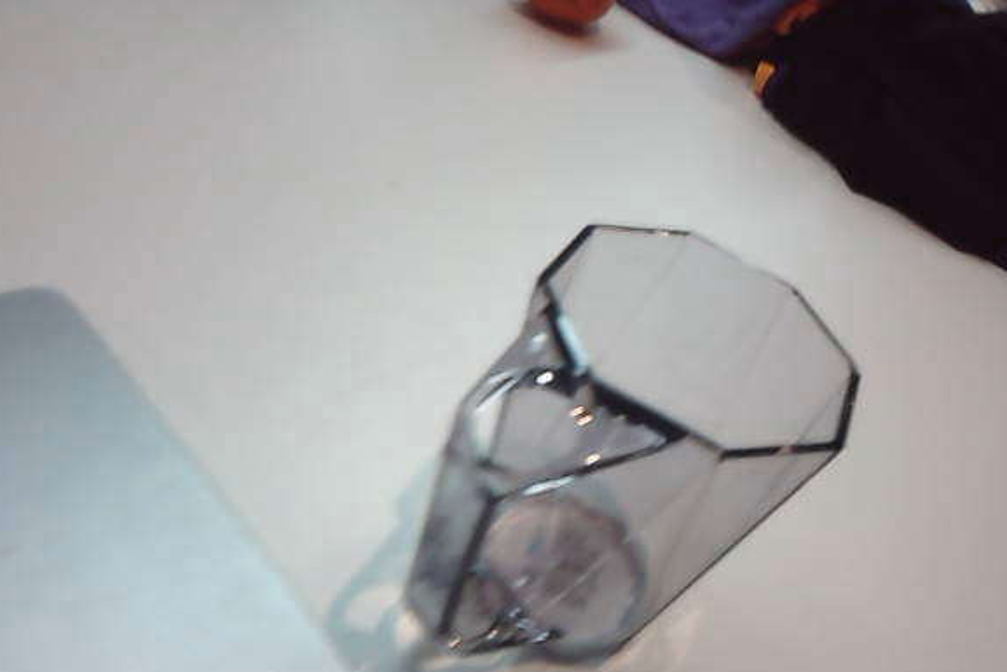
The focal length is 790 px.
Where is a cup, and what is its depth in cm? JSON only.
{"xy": [658, 438], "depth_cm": 15.9}
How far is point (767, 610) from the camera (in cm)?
27.0
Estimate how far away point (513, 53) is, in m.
0.526
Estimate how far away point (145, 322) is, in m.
0.271
